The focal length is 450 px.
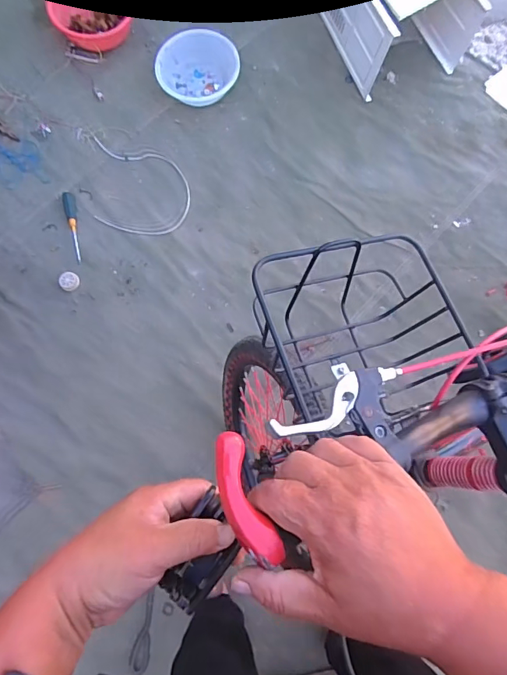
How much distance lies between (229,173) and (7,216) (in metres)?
0.621

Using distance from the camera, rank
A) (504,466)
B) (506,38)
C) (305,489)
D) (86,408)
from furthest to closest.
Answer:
(506,38)
(86,408)
(504,466)
(305,489)

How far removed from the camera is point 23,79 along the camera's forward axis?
1302mm

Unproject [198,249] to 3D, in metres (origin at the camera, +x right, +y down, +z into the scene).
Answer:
(-0.153, -0.244, 1.264)

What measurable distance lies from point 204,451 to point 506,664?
3.275 ft

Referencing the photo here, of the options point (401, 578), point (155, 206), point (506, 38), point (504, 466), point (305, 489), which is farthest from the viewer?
point (506, 38)

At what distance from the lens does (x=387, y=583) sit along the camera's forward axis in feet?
0.780

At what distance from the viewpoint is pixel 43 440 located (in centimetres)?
114.3

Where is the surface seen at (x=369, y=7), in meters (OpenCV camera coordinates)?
(0.307, -0.879, 1.207)

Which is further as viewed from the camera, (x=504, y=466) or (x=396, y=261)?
(x=396, y=261)

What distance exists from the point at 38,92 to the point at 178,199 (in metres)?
0.511

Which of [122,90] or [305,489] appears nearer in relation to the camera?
[305,489]

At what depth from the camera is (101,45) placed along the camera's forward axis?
132.9 cm

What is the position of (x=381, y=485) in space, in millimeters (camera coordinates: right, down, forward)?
(78, 90, 276)

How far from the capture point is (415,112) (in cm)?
135.0

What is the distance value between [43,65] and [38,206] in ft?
1.410

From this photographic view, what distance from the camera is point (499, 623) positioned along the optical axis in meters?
0.231

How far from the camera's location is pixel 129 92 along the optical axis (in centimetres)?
133.0

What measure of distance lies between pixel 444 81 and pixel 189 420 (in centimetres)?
125.9

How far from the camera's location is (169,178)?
4.256 ft

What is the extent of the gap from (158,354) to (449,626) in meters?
1.027

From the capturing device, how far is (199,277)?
49.05 inches
